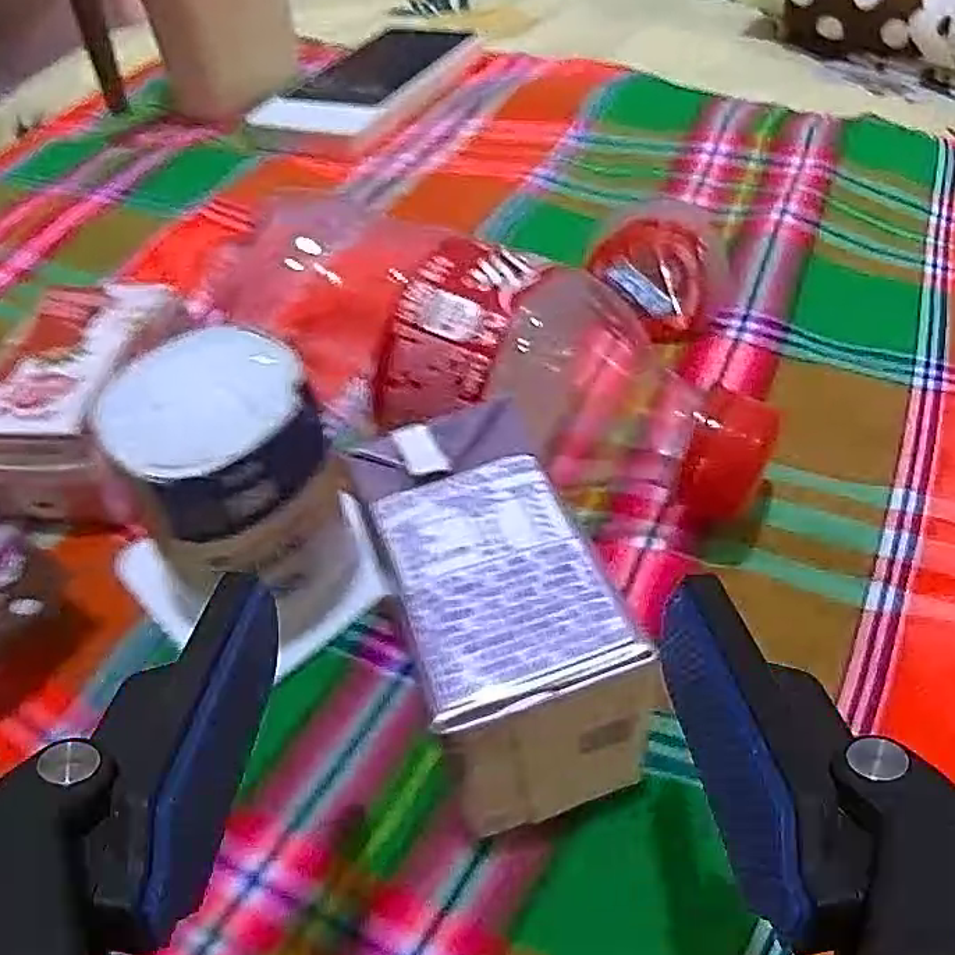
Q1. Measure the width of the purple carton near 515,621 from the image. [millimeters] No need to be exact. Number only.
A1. 34

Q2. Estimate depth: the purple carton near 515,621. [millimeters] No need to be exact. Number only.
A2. 134

